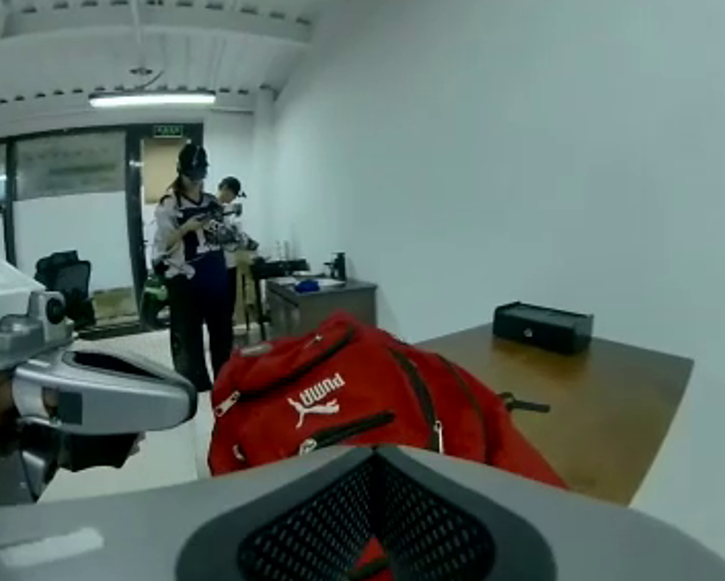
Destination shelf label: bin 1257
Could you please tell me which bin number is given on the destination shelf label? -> The destination shelf label gives bin 1257.
Which is the more faraway one, the backpack at (337, 389) or the spot at pixel (167, 81)? Answer in a sentence. -> Checking the backpack at (337, 389) against the spot at pixel (167, 81), the farther from the camera turns out to be the spot at pixel (167, 81).
Guess how far the spot at pixel (366, 489) is from the lens. Answer in a sentence. -> The spot at pixel (366, 489) appears at a camera distance of 9.3 cm.
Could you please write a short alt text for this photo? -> A red Puma backpack rests near a brown table in a white-walled room, with two people standing in the background.
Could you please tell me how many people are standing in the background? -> There are two people standing in the background.
Can you tell me which is farther away, the spot at pixel (192, 118) or the spot at pixel (356, 415)? Answer in a sentence. -> From the camera's viewpoint, the farther of the spot at pixel (192, 118) and the spot at pixel (356, 415) is the spot at pixel (192, 118).
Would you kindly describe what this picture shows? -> The picture shows a red bag close to the camera, a dark box on a brown tabletop to the right, grey robotic equipment at the left and bottom edges, and people standing near a doorway at the back.
Looking at this photo, is the spot at pixel (157, 175) or the spot at pixel (654, 317) farther from where the picture was taken? Answer in a sentence. -> Looking at the spot at pixel (157, 175) and the spot at pixel (654, 317), the one further back is the spot at pixel (157, 175).
